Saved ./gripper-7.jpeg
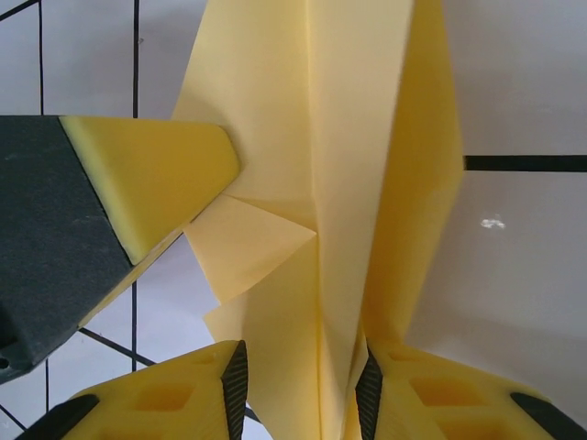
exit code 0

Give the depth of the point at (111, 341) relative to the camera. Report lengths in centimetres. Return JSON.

{"result_cm": 20.0}

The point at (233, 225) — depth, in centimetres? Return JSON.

{"result_cm": 10.7}

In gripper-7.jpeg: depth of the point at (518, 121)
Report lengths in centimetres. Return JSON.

{"result_cm": 9.0}

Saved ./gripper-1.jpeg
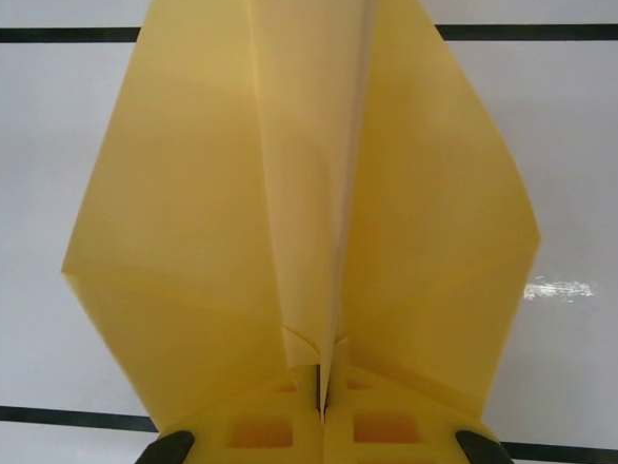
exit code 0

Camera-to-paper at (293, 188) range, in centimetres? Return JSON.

{"result_cm": 10.1}

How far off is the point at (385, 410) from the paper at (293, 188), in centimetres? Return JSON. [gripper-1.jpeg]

{"result_cm": 5.4}

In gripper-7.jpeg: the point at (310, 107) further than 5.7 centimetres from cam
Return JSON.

{"result": true}

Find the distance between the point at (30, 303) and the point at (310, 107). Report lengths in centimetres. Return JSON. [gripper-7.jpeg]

{"result_cm": 8.3}

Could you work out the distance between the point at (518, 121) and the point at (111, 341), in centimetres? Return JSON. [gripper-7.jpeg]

{"result_cm": 21.3}

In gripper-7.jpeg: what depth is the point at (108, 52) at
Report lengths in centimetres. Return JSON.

{"result_cm": 18.5}

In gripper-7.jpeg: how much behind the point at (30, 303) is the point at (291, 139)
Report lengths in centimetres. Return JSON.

{"result_cm": 2.0}

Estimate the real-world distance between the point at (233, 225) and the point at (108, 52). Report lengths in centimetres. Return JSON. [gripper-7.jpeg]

{"result_cm": 14.1}

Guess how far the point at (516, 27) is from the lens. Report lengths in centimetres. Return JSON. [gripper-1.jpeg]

{"result_cm": 9.9}

